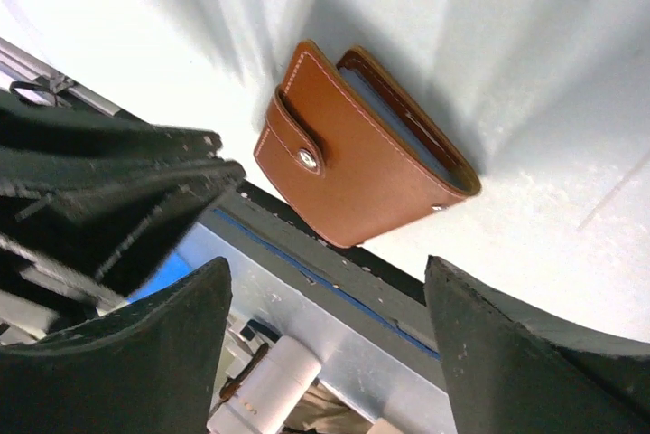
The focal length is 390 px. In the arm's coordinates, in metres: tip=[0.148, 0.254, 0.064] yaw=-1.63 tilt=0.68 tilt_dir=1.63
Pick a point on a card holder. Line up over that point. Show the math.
Card holder: pixel (361, 163)
Spot straight below the gripper: (383, 201)
Offset right in the picture ≈ -0.012 m
Offset up in the picture ≈ 0.017 m
Picture right, in the arm's axes = (cos(yaw), sin(yaw)) = (cos(-1.63), sin(-1.63)) = (-0.059, -0.998)
Picture up, in the arm's axes = (-sin(yaw), cos(yaw)) = (0.998, -0.059)
Move = offset right * picture right + offset up * picture up = -0.012 * (-0.059, -0.998) + 0.017 * (0.998, -0.059) = (0.018, 0.011) m
Target = tip + move = (0.148, 0.254) + (0.018, 0.011) = (0.166, 0.265) m
Distance to move = sqrt(0.018^2 + 0.011^2) = 0.021 m
Already lined up (within 0.02 m)? 0.021 >= 0.02, so no
